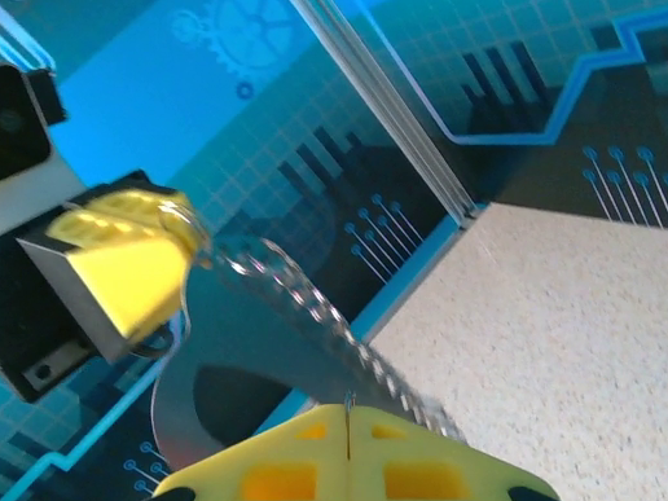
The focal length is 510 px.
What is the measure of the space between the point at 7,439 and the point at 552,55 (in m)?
0.90

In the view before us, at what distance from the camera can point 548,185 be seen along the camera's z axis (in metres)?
0.75

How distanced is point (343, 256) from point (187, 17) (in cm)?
46.0

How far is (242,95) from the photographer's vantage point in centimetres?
78.8

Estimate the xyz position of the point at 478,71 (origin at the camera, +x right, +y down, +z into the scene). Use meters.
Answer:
(0.194, -0.241, 0.674)

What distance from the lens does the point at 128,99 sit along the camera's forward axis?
0.72 metres

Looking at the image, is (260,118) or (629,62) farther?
(260,118)

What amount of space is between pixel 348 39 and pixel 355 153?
0.19m

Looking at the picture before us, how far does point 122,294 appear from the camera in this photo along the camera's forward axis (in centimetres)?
17.1

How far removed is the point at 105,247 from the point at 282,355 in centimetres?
6.9

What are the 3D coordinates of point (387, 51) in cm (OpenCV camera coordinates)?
(8.5, -31.3, 78.9)

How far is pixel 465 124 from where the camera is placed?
78.9 centimetres

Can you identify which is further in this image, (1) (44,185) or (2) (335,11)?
(2) (335,11)

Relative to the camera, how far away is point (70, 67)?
2.241 feet

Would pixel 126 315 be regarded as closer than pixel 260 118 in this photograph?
Yes

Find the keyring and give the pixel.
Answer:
(205,361)

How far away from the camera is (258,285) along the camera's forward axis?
0.17 meters

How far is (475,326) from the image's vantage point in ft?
2.40
